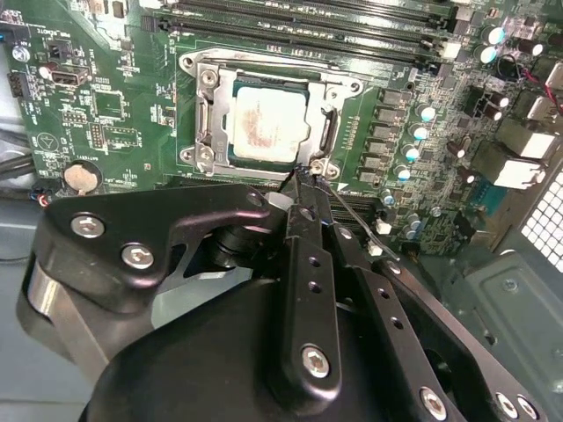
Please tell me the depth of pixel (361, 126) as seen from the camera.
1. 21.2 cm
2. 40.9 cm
1.
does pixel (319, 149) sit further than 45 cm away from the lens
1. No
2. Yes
1.
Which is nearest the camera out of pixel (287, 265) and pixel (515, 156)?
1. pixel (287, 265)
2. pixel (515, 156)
1.
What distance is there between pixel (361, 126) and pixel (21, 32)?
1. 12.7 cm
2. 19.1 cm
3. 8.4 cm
2.
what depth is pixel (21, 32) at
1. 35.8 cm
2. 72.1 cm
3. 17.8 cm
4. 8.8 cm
3.
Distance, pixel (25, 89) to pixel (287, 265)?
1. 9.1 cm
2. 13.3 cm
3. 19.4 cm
3.
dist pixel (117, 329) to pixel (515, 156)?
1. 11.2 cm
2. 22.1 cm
2.
